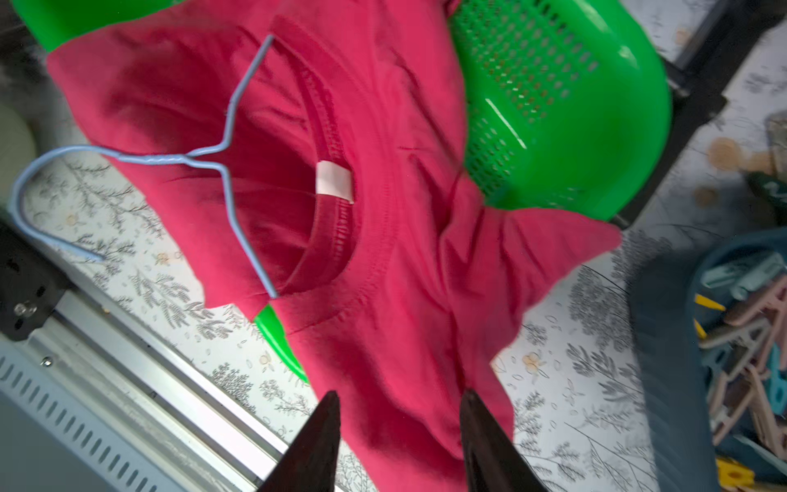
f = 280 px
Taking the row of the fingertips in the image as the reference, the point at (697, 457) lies below it.
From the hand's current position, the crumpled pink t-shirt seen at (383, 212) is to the left.
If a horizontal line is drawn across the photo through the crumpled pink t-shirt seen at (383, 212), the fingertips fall below it.
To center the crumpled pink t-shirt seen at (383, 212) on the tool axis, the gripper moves 10 millimetres to the left and 27 millimetres up.
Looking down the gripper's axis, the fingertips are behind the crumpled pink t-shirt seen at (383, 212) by 105 millimetres.
